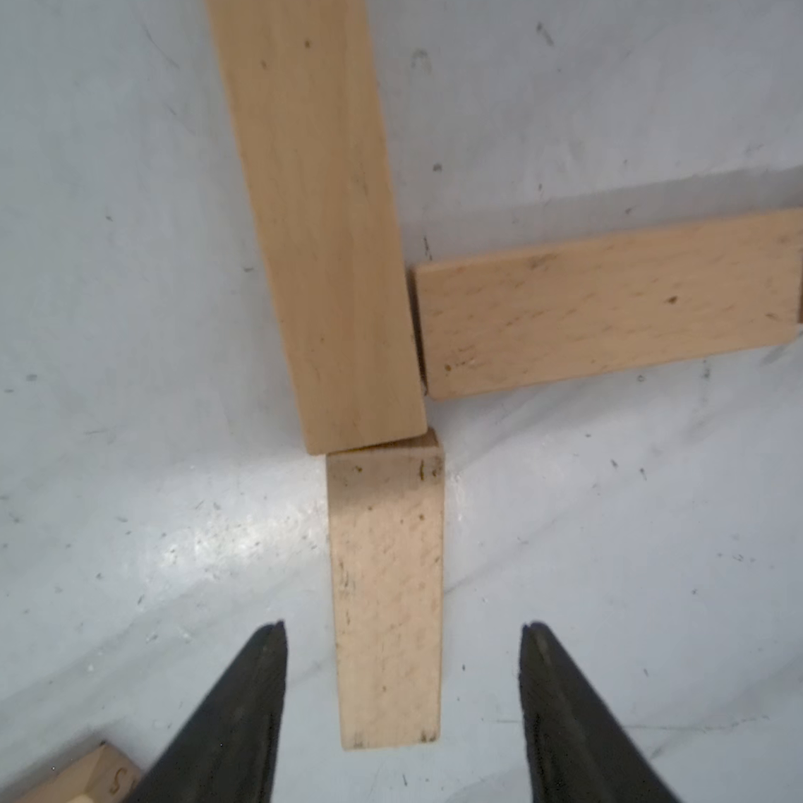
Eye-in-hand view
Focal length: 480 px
Prompt: Width of the pale block seen at (384, 586) please.
Response: about 28 mm

